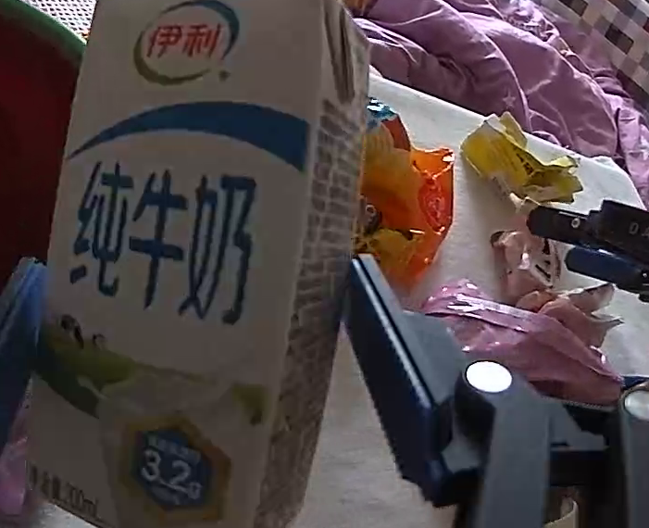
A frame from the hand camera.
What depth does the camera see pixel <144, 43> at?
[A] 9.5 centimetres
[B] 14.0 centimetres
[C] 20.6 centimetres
[A]
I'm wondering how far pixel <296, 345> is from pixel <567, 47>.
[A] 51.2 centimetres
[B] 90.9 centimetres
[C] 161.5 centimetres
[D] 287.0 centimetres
[C]
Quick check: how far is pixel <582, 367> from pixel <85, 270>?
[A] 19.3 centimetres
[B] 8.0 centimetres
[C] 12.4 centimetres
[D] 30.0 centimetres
[D]
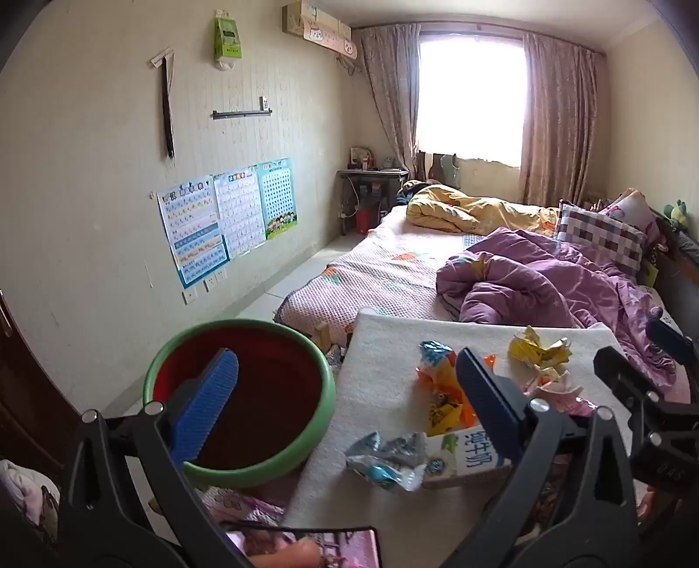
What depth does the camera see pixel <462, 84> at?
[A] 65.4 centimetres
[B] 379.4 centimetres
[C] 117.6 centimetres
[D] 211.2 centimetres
[D]
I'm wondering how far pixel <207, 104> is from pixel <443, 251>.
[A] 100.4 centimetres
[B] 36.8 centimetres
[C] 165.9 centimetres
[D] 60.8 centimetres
[C]
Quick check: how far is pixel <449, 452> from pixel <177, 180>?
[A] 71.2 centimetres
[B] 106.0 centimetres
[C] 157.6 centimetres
[C]
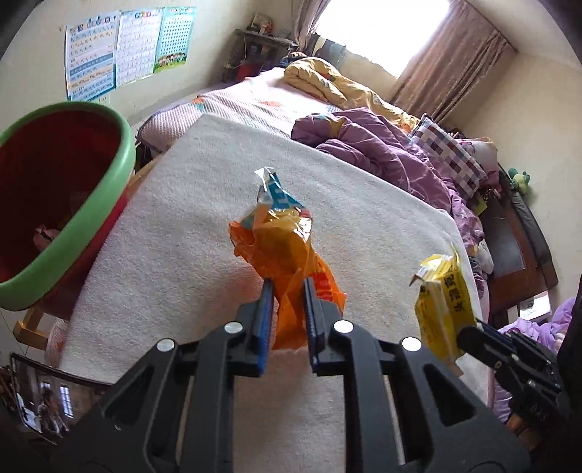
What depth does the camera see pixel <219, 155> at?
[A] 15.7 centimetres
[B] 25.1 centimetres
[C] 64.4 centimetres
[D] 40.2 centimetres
[B]
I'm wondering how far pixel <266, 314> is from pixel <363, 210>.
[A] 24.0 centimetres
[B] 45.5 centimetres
[A]
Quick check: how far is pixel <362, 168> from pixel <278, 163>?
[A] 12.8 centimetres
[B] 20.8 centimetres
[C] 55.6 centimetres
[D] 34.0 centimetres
[C]
